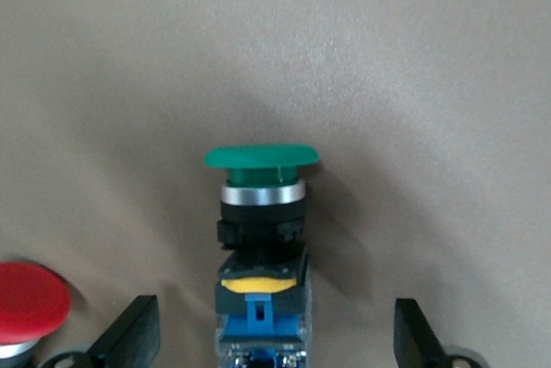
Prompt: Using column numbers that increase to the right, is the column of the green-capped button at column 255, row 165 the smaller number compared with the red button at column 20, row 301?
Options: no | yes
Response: no

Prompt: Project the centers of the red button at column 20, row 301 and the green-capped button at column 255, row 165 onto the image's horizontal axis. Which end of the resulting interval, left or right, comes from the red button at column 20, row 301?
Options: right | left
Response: left

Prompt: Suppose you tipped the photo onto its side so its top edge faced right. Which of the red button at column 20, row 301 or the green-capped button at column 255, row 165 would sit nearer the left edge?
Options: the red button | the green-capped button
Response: the red button

